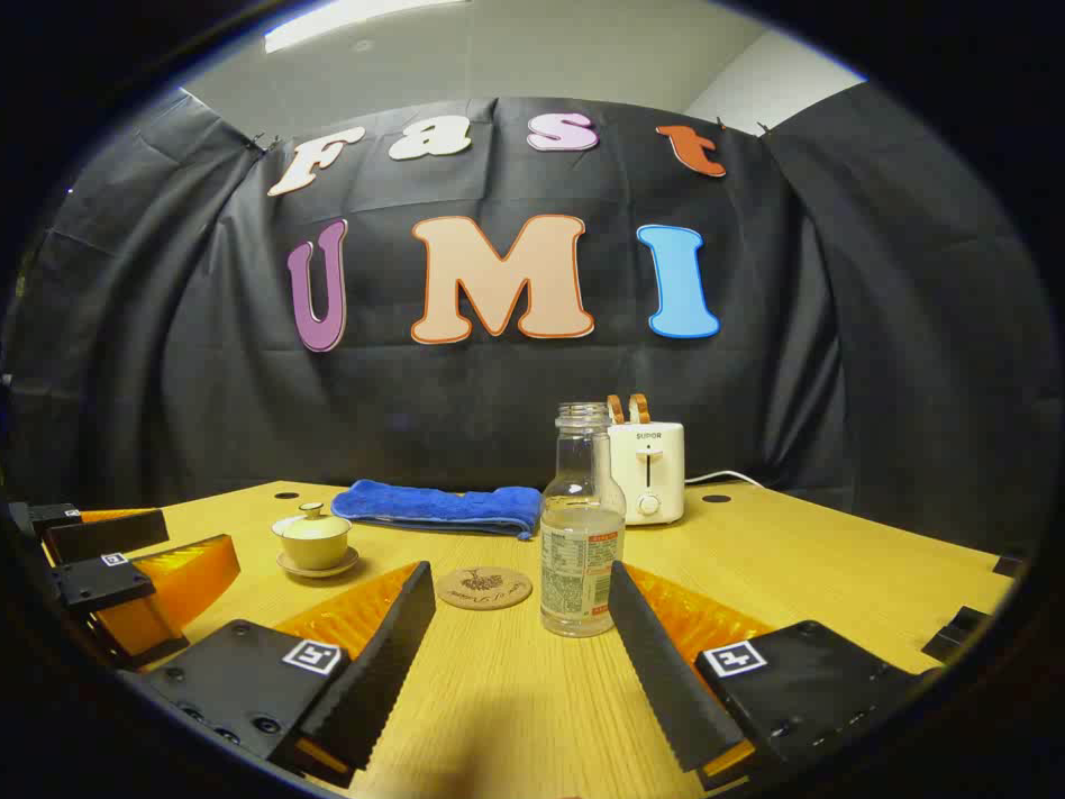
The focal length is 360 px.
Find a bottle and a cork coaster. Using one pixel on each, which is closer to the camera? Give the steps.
Bottle: pixel (585, 504), depth ≈ 24.5 cm
Cork coaster: pixel (475, 588), depth ≈ 33.6 cm
Comparison: 24.5 < 33.6
Closer to the camera: bottle
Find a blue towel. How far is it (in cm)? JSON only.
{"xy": [425, 509], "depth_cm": 53.9}
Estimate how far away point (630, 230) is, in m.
0.756
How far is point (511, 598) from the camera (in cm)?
31.4
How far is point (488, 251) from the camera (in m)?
0.746
